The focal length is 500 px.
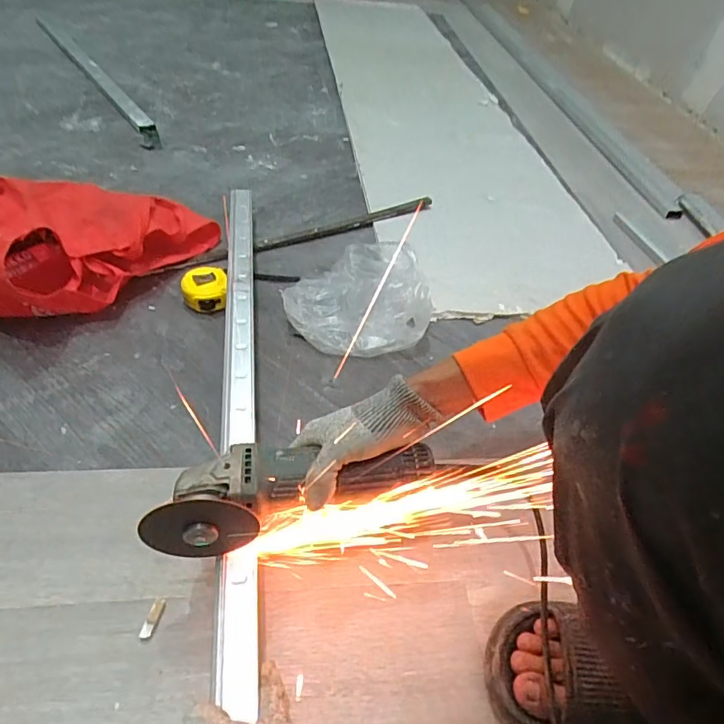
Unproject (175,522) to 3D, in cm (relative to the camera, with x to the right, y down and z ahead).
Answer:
(-16.1, 13.9, 43.0)

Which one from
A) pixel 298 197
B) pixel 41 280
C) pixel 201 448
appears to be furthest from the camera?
pixel 298 197

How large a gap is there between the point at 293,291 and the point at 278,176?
479 mm

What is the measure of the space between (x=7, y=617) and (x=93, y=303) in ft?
1.405

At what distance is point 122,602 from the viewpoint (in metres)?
0.503

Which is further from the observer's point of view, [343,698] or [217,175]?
[217,175]

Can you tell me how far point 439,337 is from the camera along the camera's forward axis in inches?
32.54

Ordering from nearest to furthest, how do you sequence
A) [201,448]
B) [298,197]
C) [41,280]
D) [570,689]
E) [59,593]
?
1. [570,689]
2. [59,593]
3. [201,448]
4. [41,280]
5. [298,197]

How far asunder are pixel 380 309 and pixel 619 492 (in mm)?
582

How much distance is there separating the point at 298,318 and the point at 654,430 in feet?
2.090

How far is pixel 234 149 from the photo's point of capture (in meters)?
1.197

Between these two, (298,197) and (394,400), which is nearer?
(394,400)

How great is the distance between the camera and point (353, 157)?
1.245m

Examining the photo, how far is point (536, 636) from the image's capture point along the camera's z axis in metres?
0.487

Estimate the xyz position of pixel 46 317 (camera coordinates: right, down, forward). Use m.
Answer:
(-0.469, -0.066, 0.741)

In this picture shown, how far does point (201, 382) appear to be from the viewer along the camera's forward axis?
69.8 cm

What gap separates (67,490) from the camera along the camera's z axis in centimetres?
57.9

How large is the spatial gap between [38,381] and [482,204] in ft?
2.975

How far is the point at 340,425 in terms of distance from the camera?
18.68 inches

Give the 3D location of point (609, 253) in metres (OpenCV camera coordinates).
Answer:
(0.513, -0.224, 1.034)

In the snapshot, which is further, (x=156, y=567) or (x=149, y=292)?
(x=149, y=292)

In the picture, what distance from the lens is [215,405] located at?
26.64 inches

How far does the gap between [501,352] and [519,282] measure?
515 millimetres
